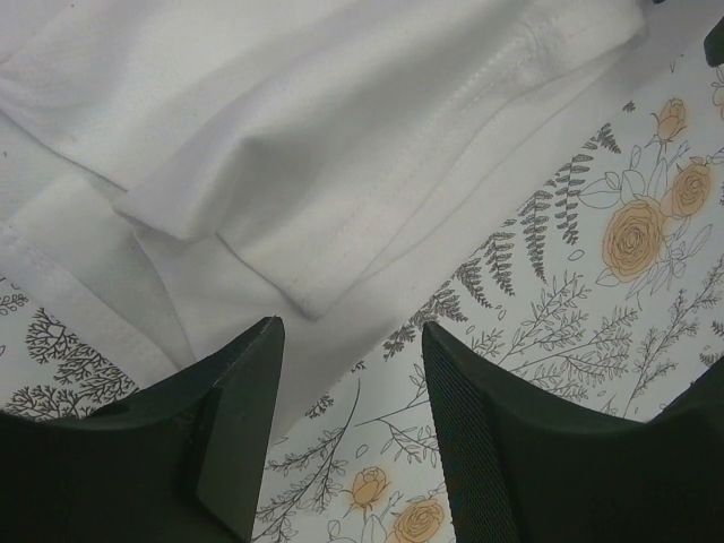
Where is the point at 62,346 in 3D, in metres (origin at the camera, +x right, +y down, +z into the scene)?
(-0.095, 0.023, 0.143)

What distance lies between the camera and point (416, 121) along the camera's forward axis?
161 mm

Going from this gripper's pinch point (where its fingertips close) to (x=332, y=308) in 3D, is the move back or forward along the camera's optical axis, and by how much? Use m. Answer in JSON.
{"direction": "forward", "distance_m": 0.022}

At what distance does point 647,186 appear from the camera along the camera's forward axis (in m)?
0.21

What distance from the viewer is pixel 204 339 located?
0.518ft

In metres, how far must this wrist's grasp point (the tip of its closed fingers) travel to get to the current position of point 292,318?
0.03

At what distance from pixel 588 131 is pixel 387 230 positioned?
3.99 inches

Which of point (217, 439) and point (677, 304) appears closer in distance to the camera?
point (217, 439)

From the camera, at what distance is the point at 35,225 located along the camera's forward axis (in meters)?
0.13

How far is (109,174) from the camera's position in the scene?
0.444 feet

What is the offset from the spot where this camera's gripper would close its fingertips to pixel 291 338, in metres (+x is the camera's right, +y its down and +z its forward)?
(-0.022, 0.006, 0.019)

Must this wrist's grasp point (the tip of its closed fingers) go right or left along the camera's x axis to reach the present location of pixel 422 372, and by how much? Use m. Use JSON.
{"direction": "right", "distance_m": 0.032}

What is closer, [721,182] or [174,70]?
[174,70]

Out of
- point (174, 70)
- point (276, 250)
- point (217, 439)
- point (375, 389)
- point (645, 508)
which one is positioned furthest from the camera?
point (375, 389)

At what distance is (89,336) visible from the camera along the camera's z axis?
0.14m

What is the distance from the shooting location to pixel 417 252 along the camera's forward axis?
17.8cm

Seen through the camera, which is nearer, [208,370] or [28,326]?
[208,370]

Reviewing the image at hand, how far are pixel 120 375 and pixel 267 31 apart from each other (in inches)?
4.89

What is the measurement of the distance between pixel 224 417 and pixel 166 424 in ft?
0.08

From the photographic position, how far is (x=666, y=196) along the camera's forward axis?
0.22 m

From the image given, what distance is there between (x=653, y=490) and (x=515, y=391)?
4.6 centimetres

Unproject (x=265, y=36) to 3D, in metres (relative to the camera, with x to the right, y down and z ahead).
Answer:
(-0.028, -0.076, 0.140)

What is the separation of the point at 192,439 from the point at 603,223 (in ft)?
0.67

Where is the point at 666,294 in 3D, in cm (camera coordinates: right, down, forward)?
(16.7, 1.0, 23.4)

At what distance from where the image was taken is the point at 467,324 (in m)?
0.20

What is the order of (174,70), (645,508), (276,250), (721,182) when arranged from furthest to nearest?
(721,182) > (276,250) > (174,70) > (645,508)

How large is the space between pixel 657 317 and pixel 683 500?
0.797ft
